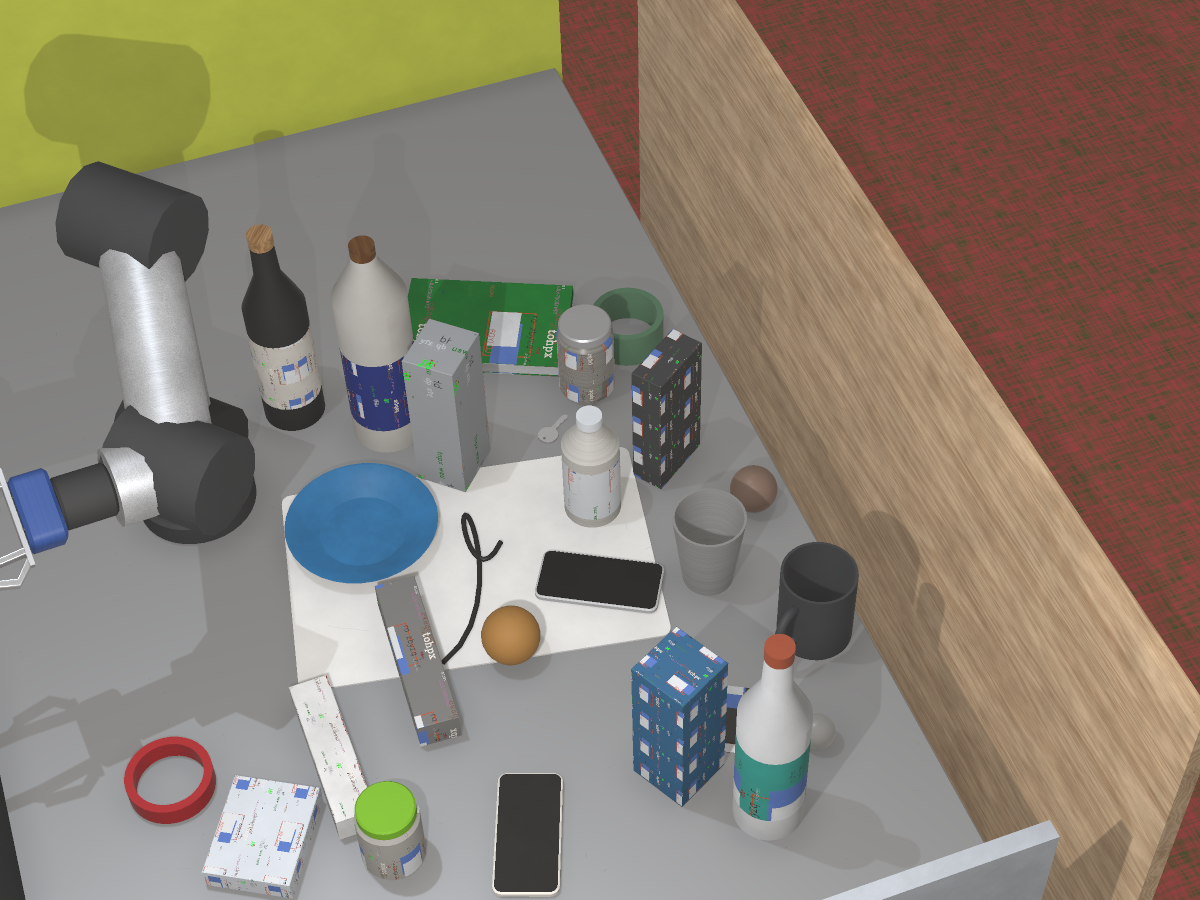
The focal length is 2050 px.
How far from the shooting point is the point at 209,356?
263.9cm

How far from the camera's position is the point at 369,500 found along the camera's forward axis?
8.102ft

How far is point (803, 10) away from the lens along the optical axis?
13.726 feet

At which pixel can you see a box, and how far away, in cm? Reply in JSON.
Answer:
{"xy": [263, 836], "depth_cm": 215.0}

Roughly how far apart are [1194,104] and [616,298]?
1808 millimetres

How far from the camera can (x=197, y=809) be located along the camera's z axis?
7.211 feet

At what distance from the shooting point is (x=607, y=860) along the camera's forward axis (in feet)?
7.068

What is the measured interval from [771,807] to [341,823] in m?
0.450

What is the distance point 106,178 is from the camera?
2.127 meters

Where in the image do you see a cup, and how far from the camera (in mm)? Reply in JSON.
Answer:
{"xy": [708, 538], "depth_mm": 2389}

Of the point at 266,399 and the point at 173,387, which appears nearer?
the point at 173,387

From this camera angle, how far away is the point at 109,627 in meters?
2.365

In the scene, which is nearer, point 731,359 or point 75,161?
point 75,161

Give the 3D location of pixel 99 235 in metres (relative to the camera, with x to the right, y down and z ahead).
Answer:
(-0.514, -0.220, 2.111)

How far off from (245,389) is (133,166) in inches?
17.99

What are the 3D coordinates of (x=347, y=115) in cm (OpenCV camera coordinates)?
(-36.0, -47.7, 292.7)

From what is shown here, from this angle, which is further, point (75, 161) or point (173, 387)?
point (75, 161)

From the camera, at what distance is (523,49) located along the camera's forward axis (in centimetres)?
295.3

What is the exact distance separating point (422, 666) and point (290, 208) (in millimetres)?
822
